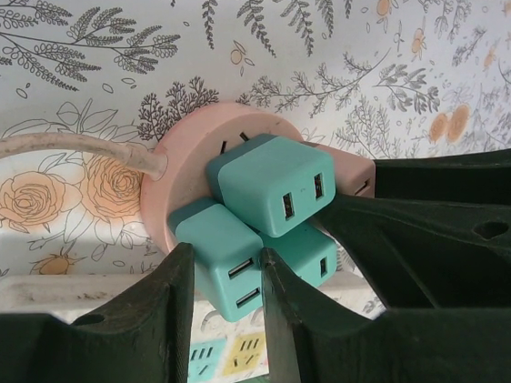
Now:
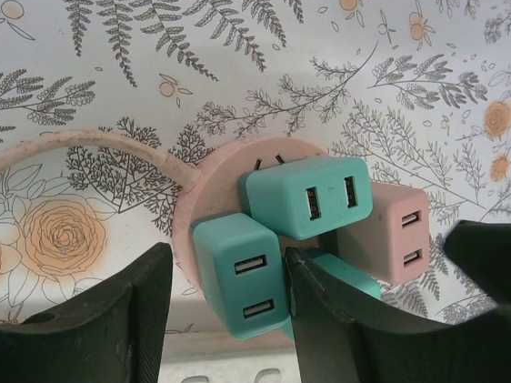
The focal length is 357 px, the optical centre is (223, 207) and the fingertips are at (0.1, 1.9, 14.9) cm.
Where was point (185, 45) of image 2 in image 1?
[260, 17]
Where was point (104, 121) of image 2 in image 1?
[179, 77]
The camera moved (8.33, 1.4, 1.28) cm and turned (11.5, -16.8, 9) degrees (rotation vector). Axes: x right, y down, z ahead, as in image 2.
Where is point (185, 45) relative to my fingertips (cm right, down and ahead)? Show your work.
Match in image 1: (260, 17)
Lens distortion: small
Without the rotation = (260, 17) rotated by (-11.5, 16.8, -9) degrees = (339, 81)
Shift in x = 339 - 185 = 154 px
Pixels from centre = 339 - 223 = 116 px
Depth = (focal length * move right - pixels from centre * move ahead) / shift = (357 * 8.33 - 116 * 1.28) / 154 = (2973.81 - 148.48) / 154 = 2825.33 / 154 = 18.3 cm
Right of the camera = (x - centre x) * depth / focal length = (185 - 223) * 18.3 / 357 = -1.9 cm
Down from the camera = (y - centre y) * depth / focal length = (45 - 207) * 18.3 / 357 = -8.3 cm
Offset = (right, down, depth) - fingertips = (-1.9, -8.3, 18.3) - (0.1, 1.9, 14.9) = (-2.0, -10.2, 3.4) cm
Between the fingers? no
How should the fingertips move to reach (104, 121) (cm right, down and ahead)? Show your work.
Match in image 1: (179, 77)
Lens distortion: small
Without the rotation = (179, 77) rotated by (-11.5, 16.8, -9) degrees = (270, 154)
Shift in x = 270 - 104 = 166 px
Pixels from centre = 270 - 223 = 47 px
Depth = (focal length * move right - pixels from centre * move ahead) / shift = (357 * 8.33 - 47 * 1.28) / 166 = (2973.81 - 60.16) / 166 = 2913.65 / 166 = 17.6 cm
Right of the camera = (x - centre x) * depth / focal length = (104 - 223) * 17.6 / 357 = -5.9 cm
Down from the camera = (y - centre y) * depth / focal length = (121 - 207) * 17.6 / 357 = -4.2 cm
Offset = (right, down, depth) - fingertips = (-5.9, -4.2, 17.6) - (0.1, 1.9, 14.9) = (-6.0, -6.1, 2.7) cm
Between the fingers? no
